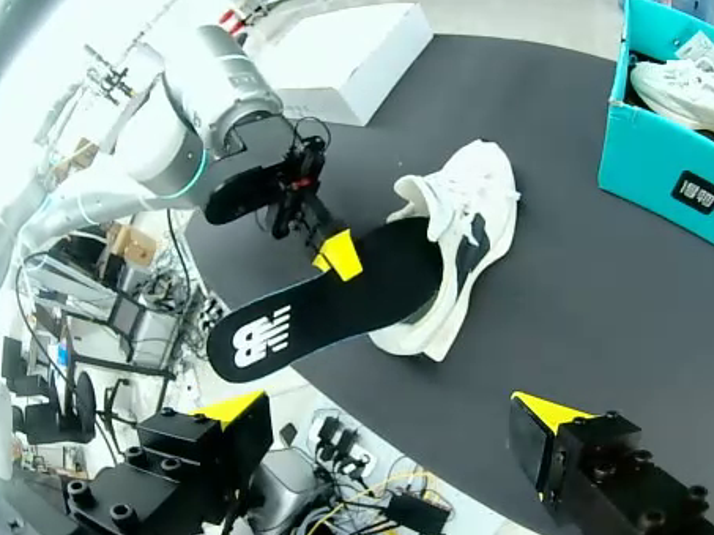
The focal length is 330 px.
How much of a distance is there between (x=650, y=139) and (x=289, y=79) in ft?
2.019

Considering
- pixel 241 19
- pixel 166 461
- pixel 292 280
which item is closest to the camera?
pixel 166 461

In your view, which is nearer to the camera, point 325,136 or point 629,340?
point 629,340

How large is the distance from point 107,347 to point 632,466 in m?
2.399

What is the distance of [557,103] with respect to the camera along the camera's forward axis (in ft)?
1.324

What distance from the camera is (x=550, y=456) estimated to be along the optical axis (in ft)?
0.227

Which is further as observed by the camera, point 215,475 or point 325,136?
point 325,136

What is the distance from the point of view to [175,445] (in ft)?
0.210

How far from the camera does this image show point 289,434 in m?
1.271

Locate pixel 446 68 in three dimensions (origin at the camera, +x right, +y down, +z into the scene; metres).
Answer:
(0.159, -0.379, 0.535)

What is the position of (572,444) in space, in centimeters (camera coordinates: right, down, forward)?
(5.1, 4.3, 6.0)

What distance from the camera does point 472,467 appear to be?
316 millimetres

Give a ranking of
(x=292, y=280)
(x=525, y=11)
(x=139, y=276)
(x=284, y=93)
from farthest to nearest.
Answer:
(x=139, y=276) > (x=525, y=11) > (x=284, y=93) > (x=292, y=280)

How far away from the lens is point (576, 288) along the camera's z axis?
323 millimetres

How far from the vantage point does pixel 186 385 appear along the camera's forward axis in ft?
5.706

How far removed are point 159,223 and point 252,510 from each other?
101.97 inches

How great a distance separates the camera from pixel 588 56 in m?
0.397

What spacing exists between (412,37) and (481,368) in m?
0.612

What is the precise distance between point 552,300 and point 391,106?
17.21 inches

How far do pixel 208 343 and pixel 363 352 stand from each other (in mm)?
235

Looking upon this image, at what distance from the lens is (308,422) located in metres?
1.217

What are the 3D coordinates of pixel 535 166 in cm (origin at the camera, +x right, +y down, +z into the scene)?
(23.9, -14.1, 39.4)

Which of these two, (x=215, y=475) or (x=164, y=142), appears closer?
(x=215, y=475)
